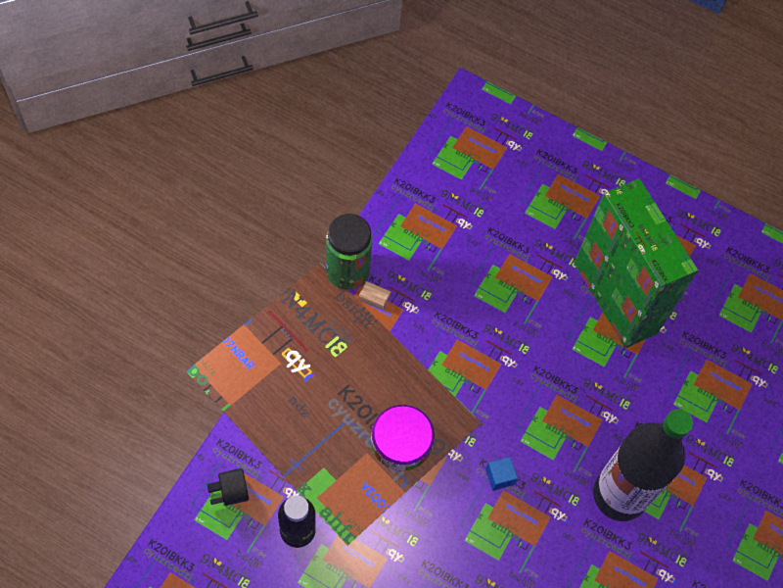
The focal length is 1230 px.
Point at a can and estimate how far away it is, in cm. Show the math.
Pixel: (402, 437)
Edges: (402, 405), (402, 469)
Size in pixels = 469 − 405 = 64 px
Real size ≈ 8.8 cm
Distance = focal length × real size ÷ size in pixels = 1230 × 8.8 ÷ 64 = 169.1 cm
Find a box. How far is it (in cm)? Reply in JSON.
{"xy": [633, 263], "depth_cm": 161.9}
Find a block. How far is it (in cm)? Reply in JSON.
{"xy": [374, 295], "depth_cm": 175.2}
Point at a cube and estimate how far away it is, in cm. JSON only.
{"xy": [501, 473], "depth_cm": 163.7}
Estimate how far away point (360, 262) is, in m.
1.695
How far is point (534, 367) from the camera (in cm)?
173.9
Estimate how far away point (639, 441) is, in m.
1.473
